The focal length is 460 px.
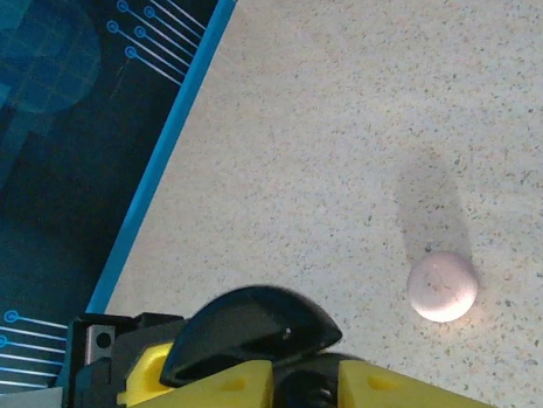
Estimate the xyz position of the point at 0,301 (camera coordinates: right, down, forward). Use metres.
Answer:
(-0.378, 0.136, 0.654)

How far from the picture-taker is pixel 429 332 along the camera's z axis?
31.7 cm

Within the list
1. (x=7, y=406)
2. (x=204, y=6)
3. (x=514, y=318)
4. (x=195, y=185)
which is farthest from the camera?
(x=204, y=6)

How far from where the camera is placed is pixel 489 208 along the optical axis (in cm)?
32.0

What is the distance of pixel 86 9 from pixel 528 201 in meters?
0.66

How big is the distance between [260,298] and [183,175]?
563 mm

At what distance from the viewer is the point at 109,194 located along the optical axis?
73.7cm

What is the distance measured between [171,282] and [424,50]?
38.9 cm

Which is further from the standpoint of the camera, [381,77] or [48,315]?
[48,315]

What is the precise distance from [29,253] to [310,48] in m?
0.49

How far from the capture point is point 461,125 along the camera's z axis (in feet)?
1.19

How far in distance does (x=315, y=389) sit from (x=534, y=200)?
11.00 inches

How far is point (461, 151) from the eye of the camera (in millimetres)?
353

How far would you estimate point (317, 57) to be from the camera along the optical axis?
0.54 m

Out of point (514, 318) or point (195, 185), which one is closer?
point (514, 318)

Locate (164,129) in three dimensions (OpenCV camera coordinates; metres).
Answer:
(-0.180, -0.125, 0.782)

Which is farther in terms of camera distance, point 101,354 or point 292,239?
point 292,239

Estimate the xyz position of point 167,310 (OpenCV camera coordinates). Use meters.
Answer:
(-0.124, 0.128, 0.553)

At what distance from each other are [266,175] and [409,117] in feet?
0.58

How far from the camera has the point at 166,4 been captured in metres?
0.77

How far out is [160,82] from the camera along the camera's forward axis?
0.77 meters

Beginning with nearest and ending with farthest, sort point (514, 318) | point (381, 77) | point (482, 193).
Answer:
point (514, 318)
point (482, 193)
point (381, 77)

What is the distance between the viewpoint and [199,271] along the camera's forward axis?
1.768 ft
